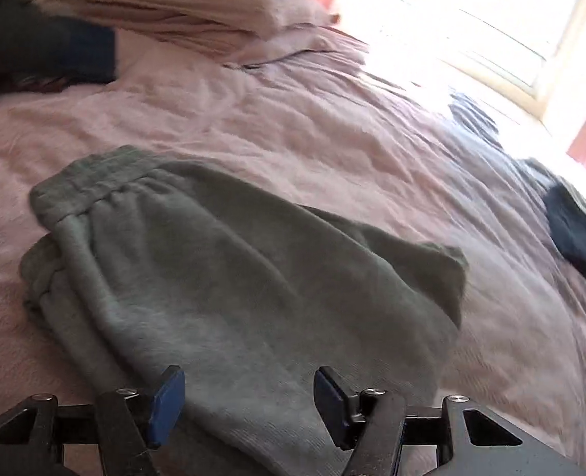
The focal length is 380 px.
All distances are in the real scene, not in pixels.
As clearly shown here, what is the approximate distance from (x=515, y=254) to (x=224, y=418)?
0.44 m

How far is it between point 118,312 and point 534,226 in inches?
23.97

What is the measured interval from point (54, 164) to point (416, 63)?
48.81 inches

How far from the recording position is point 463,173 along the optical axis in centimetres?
58.8

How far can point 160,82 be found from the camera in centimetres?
54.4

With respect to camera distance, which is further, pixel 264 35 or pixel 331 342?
pixel 264 35

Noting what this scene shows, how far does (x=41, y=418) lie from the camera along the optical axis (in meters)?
0.07

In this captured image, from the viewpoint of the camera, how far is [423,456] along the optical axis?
0.562 feet

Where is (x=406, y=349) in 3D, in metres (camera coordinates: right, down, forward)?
(0.058, 0.055, 0.182)

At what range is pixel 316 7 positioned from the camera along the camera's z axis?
86.8cm

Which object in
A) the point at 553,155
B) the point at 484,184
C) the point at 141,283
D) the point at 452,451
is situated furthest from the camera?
the point at 553,155

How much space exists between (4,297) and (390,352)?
22.3cm

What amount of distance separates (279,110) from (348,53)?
23.73 inches

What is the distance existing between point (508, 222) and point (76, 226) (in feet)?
1.78

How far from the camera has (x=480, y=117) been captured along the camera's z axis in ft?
3.10

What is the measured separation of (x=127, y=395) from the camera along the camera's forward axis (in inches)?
3.39

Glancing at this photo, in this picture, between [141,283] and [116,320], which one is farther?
[141,283]

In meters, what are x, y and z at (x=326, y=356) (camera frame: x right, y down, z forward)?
(0.016, 0.054, 0.171)

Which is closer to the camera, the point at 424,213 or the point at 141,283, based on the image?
the point at 141,283

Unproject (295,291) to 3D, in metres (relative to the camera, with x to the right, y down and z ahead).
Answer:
(0.001, 0.026, 0.187)

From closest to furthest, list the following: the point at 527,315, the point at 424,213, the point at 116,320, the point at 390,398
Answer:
the point at 390,398 < the point at 116,320 < the point at 527,315 < the point at 424,213

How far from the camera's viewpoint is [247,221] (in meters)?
0.23

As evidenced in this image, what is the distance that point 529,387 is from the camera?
259 millimetres
